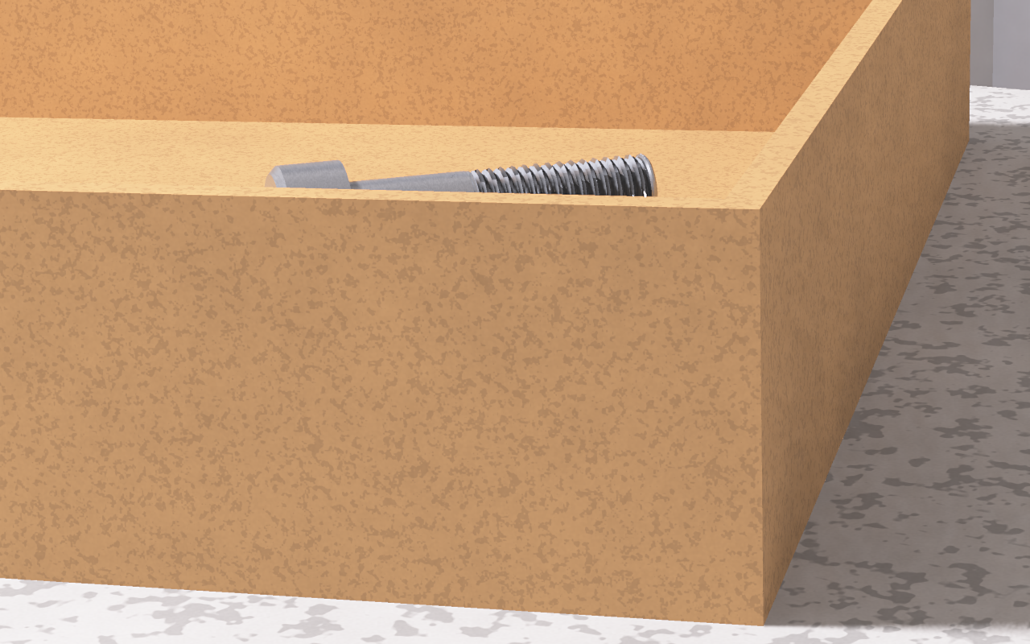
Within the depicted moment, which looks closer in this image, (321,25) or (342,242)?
(342,242)

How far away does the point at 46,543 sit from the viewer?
1.681 ft

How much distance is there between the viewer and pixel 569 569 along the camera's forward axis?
0.488 meters

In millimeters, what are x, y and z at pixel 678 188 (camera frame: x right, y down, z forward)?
(47, -38, 791)

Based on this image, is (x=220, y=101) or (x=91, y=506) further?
(x=220, y=101)

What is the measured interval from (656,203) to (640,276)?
0.013 m

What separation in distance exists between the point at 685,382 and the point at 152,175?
38.7cm

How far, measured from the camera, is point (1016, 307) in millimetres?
671

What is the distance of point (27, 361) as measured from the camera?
0.503 metres

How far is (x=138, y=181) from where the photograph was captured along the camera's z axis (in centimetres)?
82.3

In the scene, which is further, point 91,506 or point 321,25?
point 321,25

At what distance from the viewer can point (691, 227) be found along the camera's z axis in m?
0.465

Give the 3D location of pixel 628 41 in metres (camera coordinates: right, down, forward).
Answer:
(0.036, -0.088, 0.864)

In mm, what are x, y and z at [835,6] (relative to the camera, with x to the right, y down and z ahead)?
(98, -97, 845)

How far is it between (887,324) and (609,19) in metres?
0.238

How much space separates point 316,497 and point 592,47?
1.295 feet

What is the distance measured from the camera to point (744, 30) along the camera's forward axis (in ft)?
2.803

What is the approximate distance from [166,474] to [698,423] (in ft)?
0.327

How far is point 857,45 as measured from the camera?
0.603 m

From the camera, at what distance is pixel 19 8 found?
912 mm

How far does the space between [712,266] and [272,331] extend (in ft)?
0.265
